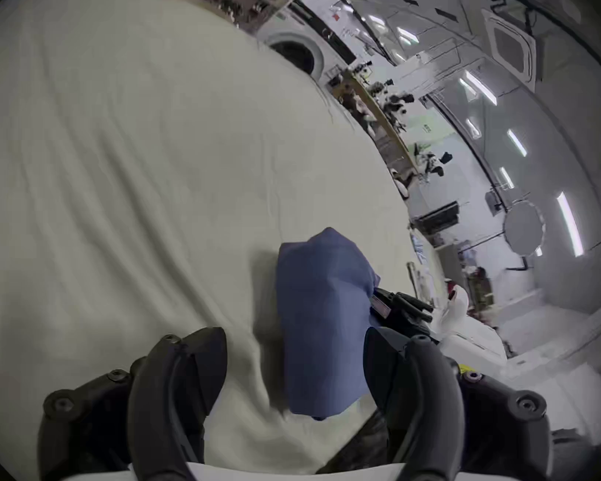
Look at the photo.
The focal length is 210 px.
In terms of depth, which comes first from the camera: pixel (413, 151) or pixel (443, 267)?

pixel (443, 267)

Say how far pixel (264, 223) is from pixel (183, 126). Answer in centimeters.

12.8

Could you estimate how far pixel (387, 286) is from the camera in centimeters?

41.0

